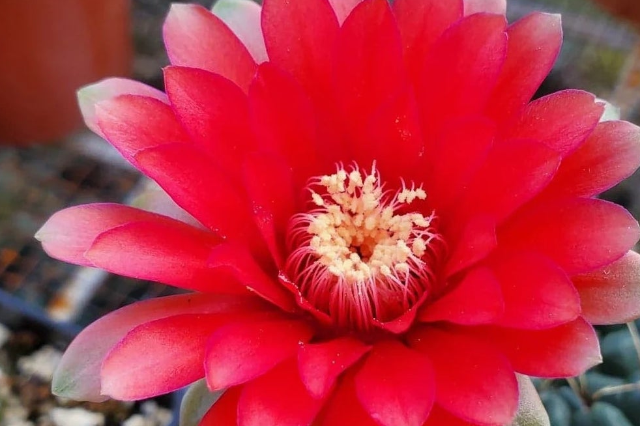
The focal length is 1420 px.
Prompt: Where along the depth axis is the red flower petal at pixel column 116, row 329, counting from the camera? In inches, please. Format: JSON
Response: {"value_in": 4.7}

